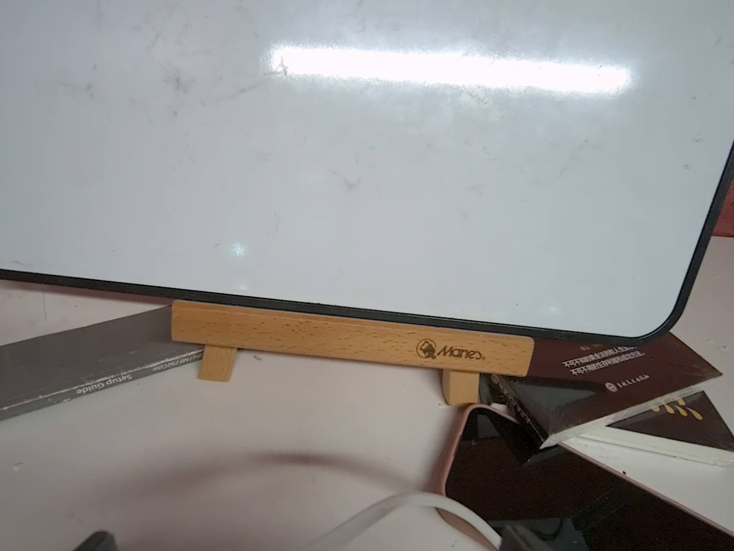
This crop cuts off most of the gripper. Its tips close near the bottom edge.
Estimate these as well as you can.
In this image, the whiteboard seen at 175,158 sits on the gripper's left.
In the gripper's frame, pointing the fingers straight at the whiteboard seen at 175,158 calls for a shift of 2.7in to the left and 2.7in up.
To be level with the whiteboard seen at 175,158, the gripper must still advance 6.0in.
